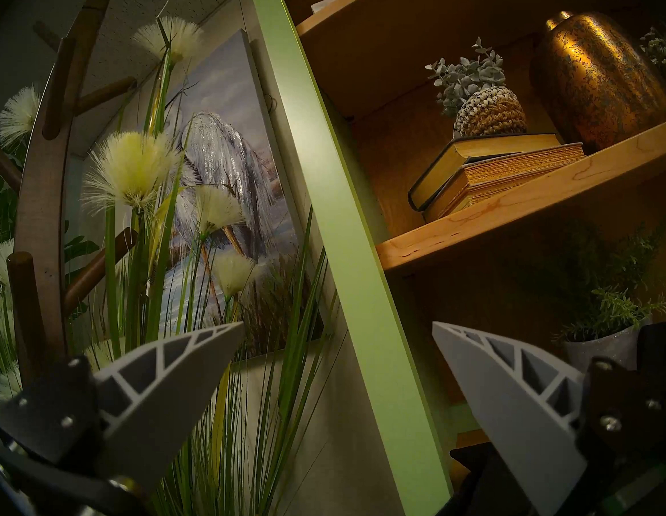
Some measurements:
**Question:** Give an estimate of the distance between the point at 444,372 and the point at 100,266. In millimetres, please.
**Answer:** 551 millimetres

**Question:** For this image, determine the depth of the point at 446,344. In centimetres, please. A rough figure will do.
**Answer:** Looks like 10 centimetres.

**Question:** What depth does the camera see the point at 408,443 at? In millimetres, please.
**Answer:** 247 millimetres.

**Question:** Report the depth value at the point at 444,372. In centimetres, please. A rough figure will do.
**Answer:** The camera is 48 centimetres from the point at 444,372.

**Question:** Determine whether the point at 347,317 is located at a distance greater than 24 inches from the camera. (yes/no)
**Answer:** No

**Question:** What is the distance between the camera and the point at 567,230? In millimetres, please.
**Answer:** Somewhere near 319 millimetres.

